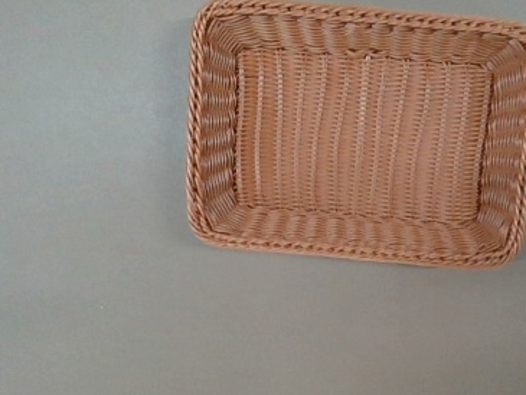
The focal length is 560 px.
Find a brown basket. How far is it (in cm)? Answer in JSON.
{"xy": [360, 133], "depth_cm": 61.5}
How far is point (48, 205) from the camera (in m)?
0.632
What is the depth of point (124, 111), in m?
0.614
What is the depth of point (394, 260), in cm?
58.3
